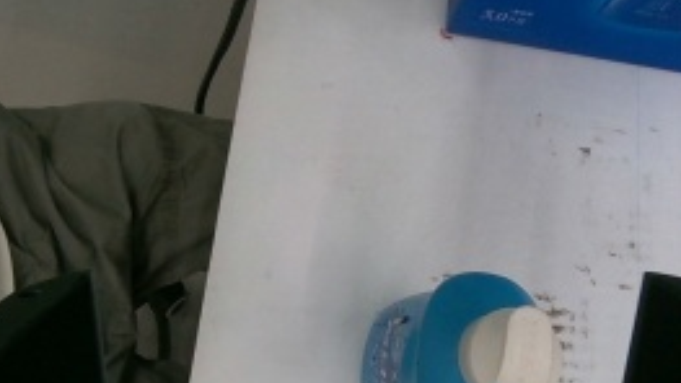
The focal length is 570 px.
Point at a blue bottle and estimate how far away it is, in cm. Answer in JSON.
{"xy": [462, 368], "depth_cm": 20.0}
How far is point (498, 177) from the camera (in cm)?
40.5
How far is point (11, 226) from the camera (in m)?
0.471
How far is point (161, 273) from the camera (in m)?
0.527
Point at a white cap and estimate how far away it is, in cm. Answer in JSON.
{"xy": [511, 353], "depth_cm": 18.2}
